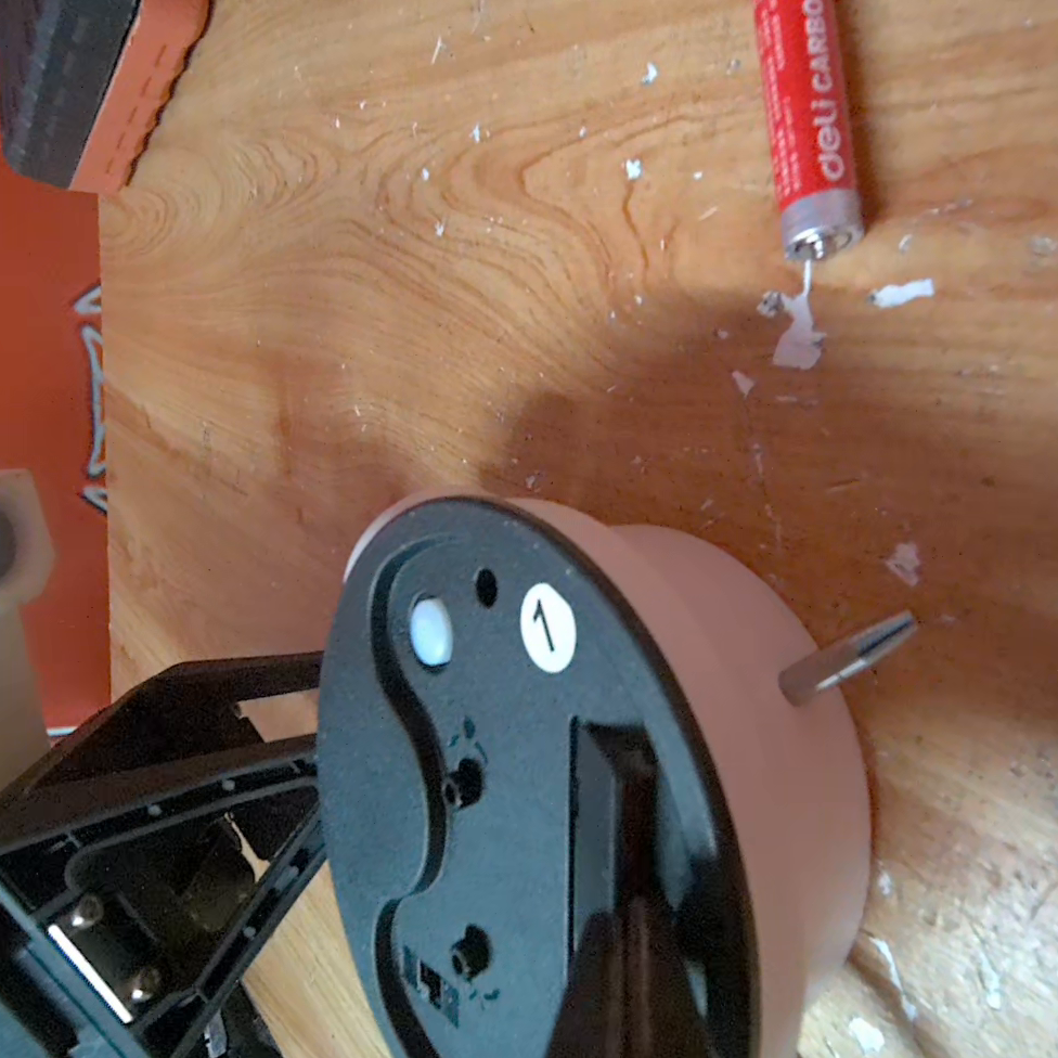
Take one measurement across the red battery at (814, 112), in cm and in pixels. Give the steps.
Real span ≈ 1.4 cm
Opposite edges: (766, 119), (849, 108)
Apparent span = √((849 − 766)² + (119 − 108)²) = 84 px
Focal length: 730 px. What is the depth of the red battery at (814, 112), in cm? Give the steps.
Depth = focal length × real span ÷ apparent span = 730 × 1.4 ÷ 84 = 12.2 cm
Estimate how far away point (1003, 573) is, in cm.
11.7
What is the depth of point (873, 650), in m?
0.127
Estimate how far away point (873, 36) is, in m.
0.125
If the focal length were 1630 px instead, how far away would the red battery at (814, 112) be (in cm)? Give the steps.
Depth = focal length × real span ÷ apparent span = 1630 × 1.4 ÷ 84 = 27.2 cm
